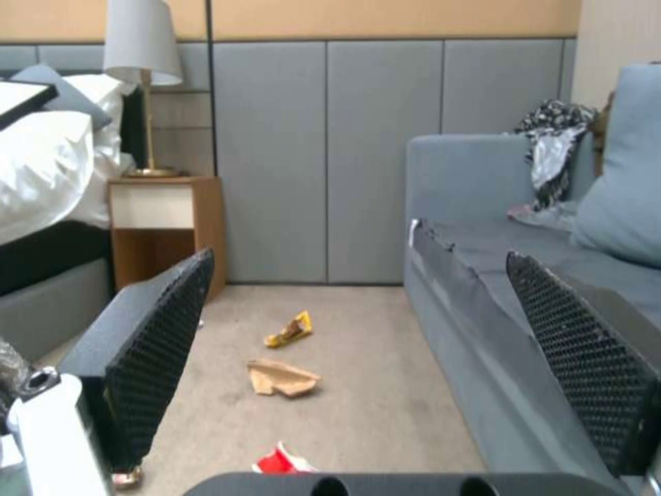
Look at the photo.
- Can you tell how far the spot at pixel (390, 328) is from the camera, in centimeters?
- 133.8 cm
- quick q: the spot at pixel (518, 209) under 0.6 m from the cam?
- No
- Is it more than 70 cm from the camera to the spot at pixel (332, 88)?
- Yes
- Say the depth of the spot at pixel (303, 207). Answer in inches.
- 69.7 in
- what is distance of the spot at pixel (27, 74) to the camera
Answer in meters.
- 1.359 m
